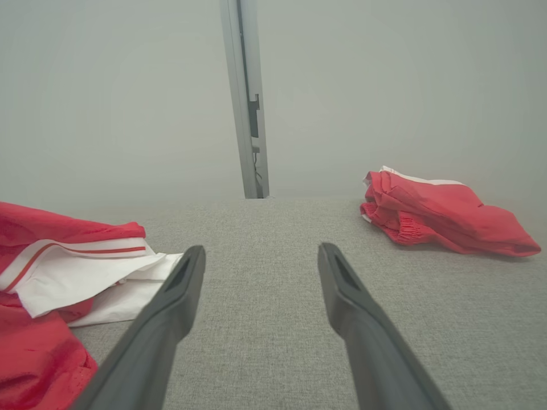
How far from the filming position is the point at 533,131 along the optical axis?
67.2 cm

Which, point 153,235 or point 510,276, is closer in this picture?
point 510,276

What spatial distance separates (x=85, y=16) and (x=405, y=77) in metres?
0.706

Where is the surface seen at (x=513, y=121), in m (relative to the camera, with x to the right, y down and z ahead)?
(0.541, -0.190, 0.665)

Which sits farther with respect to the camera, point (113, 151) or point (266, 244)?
point (113, 151)

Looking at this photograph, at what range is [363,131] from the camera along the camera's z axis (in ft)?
2.270

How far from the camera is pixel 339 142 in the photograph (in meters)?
0.705

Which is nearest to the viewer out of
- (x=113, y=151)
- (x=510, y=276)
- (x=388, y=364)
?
(x=388, y=364)

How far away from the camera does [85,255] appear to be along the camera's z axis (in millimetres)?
238

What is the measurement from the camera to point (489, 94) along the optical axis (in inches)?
25.42

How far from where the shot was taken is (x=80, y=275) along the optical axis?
0.228 m

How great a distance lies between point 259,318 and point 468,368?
14.7cm

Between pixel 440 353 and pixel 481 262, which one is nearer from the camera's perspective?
pixel 440 353

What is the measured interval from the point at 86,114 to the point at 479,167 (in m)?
0.979

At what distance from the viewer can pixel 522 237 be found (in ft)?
0.900

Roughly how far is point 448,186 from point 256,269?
11.39 inches

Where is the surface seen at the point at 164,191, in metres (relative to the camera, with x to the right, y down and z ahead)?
(-0.304, -0.039, 0.775)

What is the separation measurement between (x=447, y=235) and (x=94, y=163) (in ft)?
2.682

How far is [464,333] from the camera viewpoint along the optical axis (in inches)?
8.12

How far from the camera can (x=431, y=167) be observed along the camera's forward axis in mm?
720

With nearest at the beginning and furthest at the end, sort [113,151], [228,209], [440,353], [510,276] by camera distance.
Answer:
[440,353]
[510,276]
[228,209]
[113,151]

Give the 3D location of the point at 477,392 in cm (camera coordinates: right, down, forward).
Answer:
(12.7, 11.6, 16.8)

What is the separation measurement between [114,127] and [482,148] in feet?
2.945
